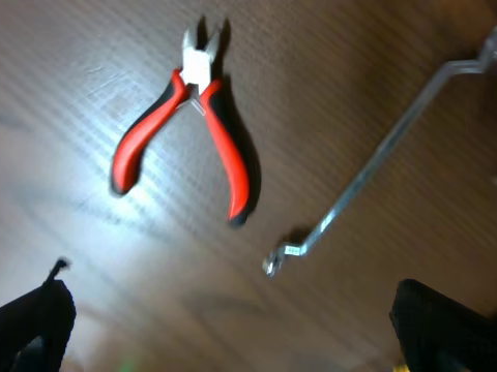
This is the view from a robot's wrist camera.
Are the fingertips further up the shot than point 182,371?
yes

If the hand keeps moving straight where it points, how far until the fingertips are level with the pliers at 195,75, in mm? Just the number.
99

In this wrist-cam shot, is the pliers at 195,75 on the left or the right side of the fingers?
left

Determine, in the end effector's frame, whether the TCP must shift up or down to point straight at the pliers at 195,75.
up

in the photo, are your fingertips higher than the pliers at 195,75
no

